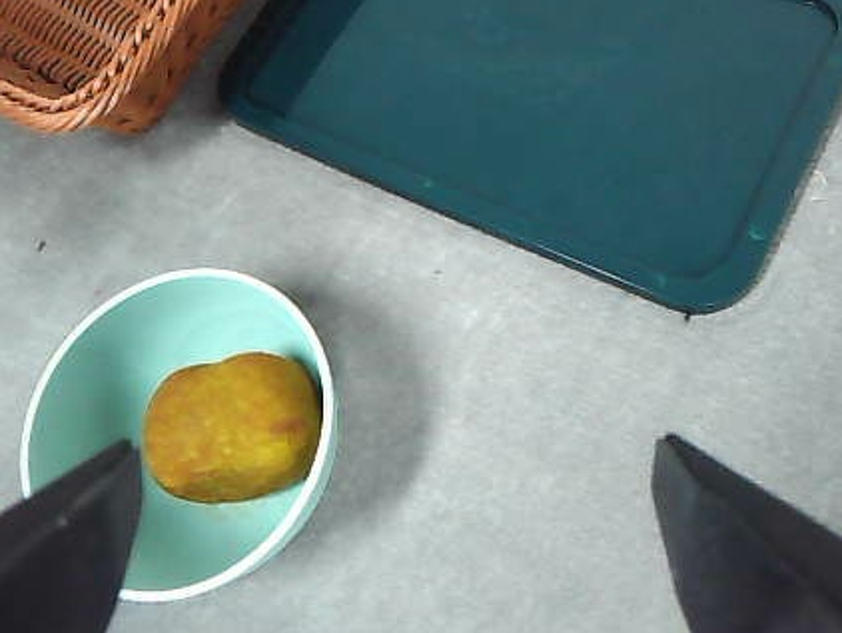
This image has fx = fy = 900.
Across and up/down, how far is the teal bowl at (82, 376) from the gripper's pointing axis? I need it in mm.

123 left; 101 down

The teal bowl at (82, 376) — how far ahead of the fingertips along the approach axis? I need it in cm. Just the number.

20.7

